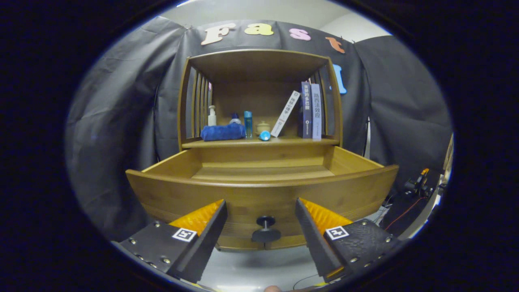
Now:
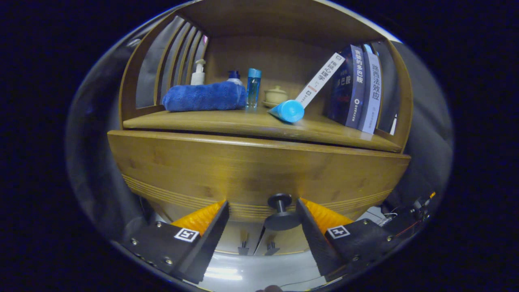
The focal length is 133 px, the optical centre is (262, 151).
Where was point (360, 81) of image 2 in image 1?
[307, 108]
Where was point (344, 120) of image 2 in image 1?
[302, 135]
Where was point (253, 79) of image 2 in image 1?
[247, 119]
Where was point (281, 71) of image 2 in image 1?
[264, 109]
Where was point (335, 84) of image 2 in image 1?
[299, 111]
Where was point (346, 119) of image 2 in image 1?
[303, 134]
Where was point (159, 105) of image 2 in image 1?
[195, 137]
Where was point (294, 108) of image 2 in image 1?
[266, 134]
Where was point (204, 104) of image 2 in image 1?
[225, 136]
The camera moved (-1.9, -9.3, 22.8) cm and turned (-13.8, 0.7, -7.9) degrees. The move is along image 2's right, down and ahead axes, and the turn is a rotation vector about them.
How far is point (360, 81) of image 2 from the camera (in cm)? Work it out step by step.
Same point in image 1: (307, 108)
Lens distortion: too large to triangulate
Estimated depth: about 19.8 cm
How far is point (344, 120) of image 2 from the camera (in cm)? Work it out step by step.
Same point in image 1: (302, 135)
Lens distortion: too large to triangulate
Estimated depth: about 26.2 cm
